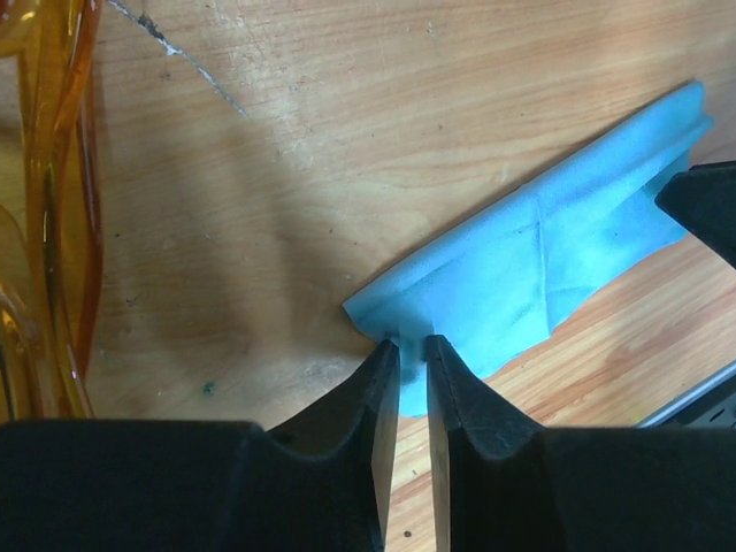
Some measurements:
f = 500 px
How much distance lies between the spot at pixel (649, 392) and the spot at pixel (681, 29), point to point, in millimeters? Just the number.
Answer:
193
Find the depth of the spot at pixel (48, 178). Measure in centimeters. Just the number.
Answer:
8.8
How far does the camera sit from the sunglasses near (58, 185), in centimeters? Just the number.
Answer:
8.9
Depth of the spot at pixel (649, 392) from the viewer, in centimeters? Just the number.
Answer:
26.0
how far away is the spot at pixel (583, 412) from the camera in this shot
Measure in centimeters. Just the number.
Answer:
23.5
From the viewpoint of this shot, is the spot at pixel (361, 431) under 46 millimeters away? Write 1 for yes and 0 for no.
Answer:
0
